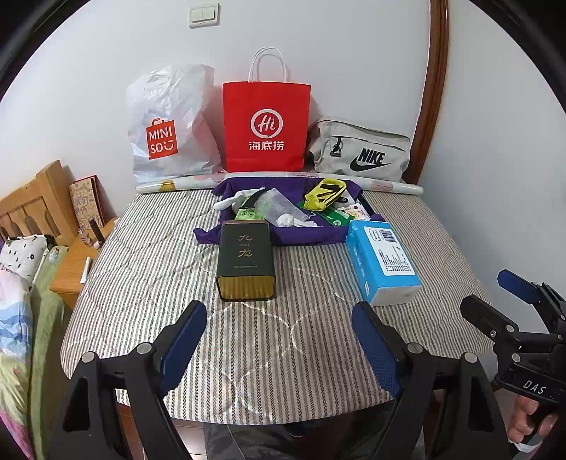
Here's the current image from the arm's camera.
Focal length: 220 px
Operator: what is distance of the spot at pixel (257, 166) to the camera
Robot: 59.6 centimeters
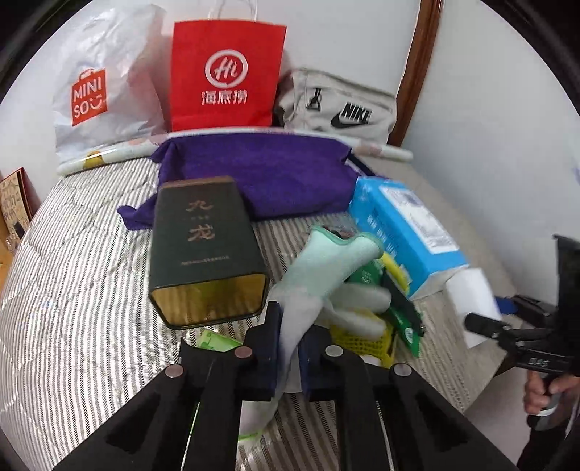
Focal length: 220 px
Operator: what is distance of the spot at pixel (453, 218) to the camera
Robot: 39.9 centimeters
